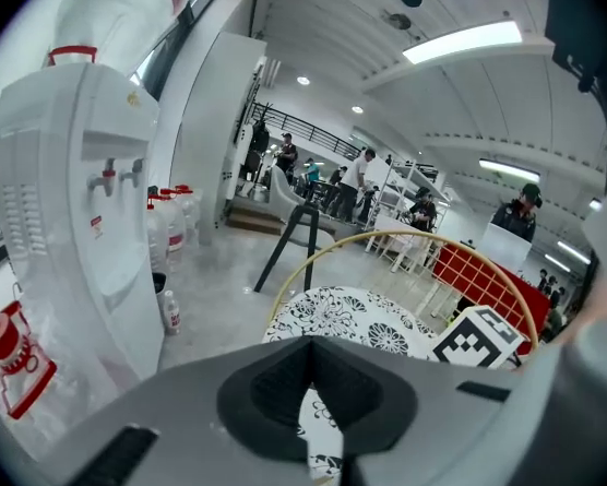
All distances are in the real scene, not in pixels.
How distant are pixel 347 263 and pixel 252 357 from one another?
217.7 cm

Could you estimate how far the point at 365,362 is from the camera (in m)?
0.06

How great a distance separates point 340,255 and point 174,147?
2233 millimetres

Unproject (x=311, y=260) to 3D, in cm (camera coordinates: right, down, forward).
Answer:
(2.1, 4.5, 42.6)

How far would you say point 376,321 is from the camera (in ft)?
1.20

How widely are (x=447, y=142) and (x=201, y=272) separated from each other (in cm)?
460.8

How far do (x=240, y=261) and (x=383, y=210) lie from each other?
3.06m

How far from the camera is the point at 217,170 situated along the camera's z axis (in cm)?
121.5

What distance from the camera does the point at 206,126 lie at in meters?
1.05

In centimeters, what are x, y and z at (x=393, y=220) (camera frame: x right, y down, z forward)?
(151.5, -40.8, 257.0)

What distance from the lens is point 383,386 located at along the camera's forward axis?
46 millimetres

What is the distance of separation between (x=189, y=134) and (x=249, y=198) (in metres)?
1.72

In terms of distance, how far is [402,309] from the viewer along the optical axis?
1.200 ft

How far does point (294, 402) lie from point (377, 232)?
46.5 centimetres

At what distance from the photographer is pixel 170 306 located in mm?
545

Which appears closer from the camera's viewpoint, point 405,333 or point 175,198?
point 405,333

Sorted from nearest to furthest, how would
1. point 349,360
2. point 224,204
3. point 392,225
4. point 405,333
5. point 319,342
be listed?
point 349,360
point 319,342
point 405,333
point 224,204
point 392,225

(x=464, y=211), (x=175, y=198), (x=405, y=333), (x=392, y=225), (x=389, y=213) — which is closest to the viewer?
(x=405, y=333)

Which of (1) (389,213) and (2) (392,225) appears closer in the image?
(2) (392,225)

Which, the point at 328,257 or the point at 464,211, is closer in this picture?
the point at 328,257

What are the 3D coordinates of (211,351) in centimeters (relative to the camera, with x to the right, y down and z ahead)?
(-40.9, 46.1, 58.3)

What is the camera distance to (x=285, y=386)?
2.74 inches

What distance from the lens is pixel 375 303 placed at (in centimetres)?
40.2
